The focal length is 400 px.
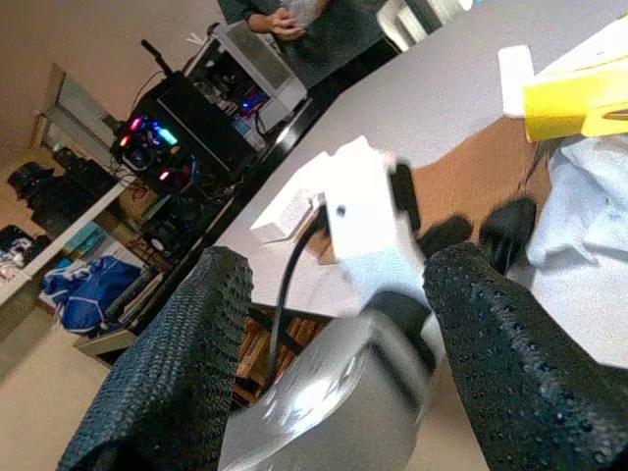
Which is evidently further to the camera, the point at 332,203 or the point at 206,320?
the point at 332,203

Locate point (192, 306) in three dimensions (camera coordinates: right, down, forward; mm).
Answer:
(-22, 15, 74)

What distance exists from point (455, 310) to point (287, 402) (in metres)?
0.111

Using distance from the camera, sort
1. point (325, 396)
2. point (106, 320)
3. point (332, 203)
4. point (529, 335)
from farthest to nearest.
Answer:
point (106, 320), point (332, 203), point (325, 396), point (529, 335)

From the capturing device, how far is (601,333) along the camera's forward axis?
0.544ft

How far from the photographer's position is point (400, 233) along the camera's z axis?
0.208m

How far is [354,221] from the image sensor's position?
8.75 inches

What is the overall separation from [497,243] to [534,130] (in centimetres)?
6.8

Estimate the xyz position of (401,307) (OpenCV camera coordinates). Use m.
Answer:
(0.047, 0.042, 0.208)

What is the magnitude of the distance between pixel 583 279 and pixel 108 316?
1.177 metres

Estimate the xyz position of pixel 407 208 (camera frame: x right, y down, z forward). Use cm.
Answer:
(5.5, -1.2, 22.6)

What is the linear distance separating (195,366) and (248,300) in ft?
0.114

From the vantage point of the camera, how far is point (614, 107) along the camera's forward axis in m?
0.175

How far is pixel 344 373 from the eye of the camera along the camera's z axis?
16.9cm

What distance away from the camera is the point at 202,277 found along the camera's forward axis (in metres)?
0.084

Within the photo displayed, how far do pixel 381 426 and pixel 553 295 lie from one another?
0.107 m

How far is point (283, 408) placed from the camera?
0.170 metres

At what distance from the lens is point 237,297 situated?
0.291 ft

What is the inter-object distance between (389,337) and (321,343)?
0.037 metres

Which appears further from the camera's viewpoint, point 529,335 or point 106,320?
point 106,320

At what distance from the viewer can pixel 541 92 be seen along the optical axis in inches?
7.65

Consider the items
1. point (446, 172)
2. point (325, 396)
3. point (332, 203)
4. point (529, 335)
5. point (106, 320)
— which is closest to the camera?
point (529, 335)

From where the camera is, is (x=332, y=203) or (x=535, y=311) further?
(x=332, y=203)
